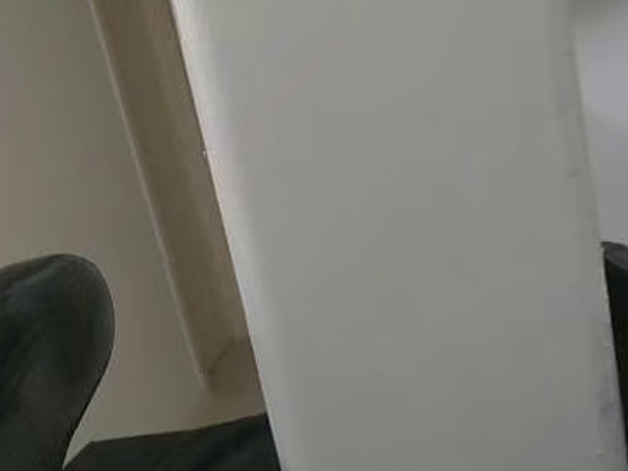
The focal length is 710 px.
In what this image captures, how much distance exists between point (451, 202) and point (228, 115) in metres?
0.021

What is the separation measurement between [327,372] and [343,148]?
21 millimetres

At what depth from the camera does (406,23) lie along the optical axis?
0.061m

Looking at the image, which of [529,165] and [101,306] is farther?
[101,306]

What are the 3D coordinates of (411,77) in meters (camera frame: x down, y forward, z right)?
(-0.014, 0.062, 0.008)

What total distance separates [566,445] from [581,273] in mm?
16

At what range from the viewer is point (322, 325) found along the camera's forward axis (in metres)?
0.067

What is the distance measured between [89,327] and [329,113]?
4.4 centimetres

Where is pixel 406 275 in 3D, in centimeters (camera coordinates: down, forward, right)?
(0.4, 6.5, 0.8)

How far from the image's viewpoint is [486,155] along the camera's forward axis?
2.49 inches

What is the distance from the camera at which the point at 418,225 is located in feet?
0.210

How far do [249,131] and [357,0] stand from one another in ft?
0.048

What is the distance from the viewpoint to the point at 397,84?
2.44 inches

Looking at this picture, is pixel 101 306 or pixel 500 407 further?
pixel 101 306

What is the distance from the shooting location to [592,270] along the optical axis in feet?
0.216

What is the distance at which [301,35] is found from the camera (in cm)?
6.2

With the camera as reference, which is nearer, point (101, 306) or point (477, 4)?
point (477, 4)

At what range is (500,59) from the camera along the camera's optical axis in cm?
6.2

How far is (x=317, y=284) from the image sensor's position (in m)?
0.066

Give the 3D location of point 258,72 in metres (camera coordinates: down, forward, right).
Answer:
(-0.014, 0.062, -0.005)
